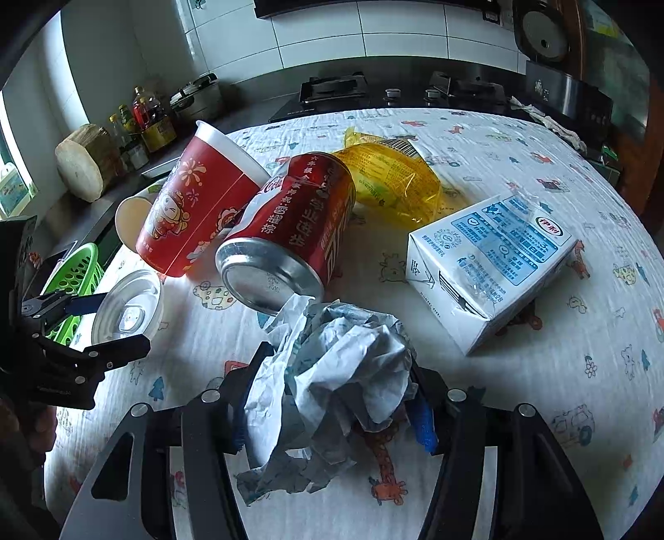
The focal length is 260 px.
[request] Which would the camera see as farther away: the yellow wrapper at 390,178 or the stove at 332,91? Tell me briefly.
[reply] Looks like the stove.
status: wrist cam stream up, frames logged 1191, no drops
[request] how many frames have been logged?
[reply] 1191 frames have been logged.
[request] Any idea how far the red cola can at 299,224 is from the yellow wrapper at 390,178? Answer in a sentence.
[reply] They're about 8.7 cm apart.
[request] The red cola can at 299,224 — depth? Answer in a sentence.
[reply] It's roughly 12.4 cm from the lens.
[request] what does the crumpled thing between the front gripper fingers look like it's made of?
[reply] Crumpled paper, by the look
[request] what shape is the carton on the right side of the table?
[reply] It's a rectangular box shape.
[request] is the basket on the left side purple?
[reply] No, it's green
